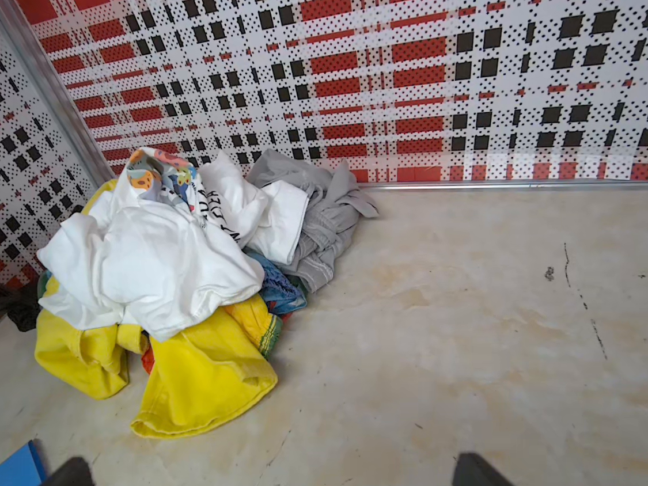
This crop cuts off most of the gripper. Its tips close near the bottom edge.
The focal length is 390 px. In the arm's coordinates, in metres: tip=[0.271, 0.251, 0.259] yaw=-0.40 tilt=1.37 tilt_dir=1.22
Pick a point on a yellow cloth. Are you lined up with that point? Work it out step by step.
Yellow cloth: at (211, 378)
Where the gripper would land if lowered vertically: below the picture
Offset right in the picture ≈ -0.118 m
Offset up in the picture ≈ 0.197 m
Picture right, in the arm's axes = (cos(yaw), sin(yaw)) = (cos(-0.40), sin(-0.40)) = (0.921, -0.389)
Picture up, in the arm's axes = (-sin(yaw), cos(yaw)) = (0.389, 0.921)
Move = offset right × picture right + offset up × picture up = -0.118 × (0.921, -0.389) + 0.197 × (0.389, 0.921) = (-0.032, 0.227) m
Goal = tip + move = (0.271, 0.251) + (-0.032, 0.227) = (0.239, 0.478) m
Length of the move = √((-0.032)² + 0.227²) = 0.229 m
Lined up (within 0.02 m)? 0.229 ≥ 0.02, so no
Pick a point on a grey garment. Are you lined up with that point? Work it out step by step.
Grey garment: at (337, 200)
Where the gripper would land if lowered vertically: below the picture
Offset right in the picture ≈ 0.044 m
Offset up in the picture ≈ 0.392 m
Picture right, in the arm's axes = (cos(yaw), sin(yaw)) = (cos(-0.40), sin(-0.40)) = (0.921, -0.389)
Picture up, in the arm's axes = (-sin(yaw), cos(yaw)) = (0.389, 0.921)
Move = offset right × picture right + offset up × picture up = 0.044 × (0.921, -0.389) + 0.392 × (0.389, 0.921) = (0.193, 0.344) m
Goal = tip + move = (0.271, 0.251) + (0.193, 0.344) = (0.464, 0.595) m
Length of the move = √(0.193² + 0.344²) = 0.394 m
Lined up (within 0.02 m)? 0.394 ≥ 0.02, so no
